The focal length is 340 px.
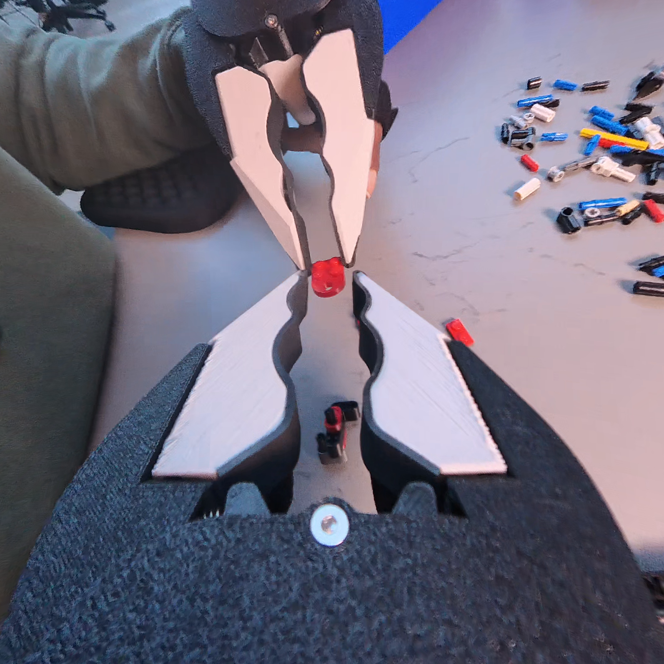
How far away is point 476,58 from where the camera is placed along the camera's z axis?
288 mm

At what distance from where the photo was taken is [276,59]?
0.522 ft

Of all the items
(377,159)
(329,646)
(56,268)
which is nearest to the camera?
(329,646)

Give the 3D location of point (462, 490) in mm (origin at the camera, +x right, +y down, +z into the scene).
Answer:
(23, 28, 63)

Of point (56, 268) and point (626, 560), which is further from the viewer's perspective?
point (56, 268)

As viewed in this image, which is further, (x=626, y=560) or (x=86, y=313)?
(x=86, y=313)

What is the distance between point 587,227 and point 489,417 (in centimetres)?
19.3

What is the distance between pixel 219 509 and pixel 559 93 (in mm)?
348

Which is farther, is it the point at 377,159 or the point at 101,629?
the point at 377,159

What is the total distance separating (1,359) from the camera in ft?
0.638

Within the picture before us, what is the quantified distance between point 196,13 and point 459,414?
201 millimetres

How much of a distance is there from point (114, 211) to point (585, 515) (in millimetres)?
369

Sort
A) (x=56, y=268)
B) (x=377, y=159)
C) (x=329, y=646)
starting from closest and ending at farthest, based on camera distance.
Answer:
1. (x=329, y=646)
2. (x=377, y=159)
3. (x=56, y=268)

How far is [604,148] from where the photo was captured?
219mm

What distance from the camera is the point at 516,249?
0.206 m

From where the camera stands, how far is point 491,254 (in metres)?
0.208

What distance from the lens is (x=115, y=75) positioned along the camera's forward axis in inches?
10.15

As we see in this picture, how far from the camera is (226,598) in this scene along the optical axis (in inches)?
1.85

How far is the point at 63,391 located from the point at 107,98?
0.236 m

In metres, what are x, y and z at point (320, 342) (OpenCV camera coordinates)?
(-0.007, 0.005, 0.213)

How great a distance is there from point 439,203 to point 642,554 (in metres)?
0.209

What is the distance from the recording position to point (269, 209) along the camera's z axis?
0.507 ft

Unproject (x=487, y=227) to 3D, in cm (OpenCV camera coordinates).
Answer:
(10.3, -7.0, 21.6)
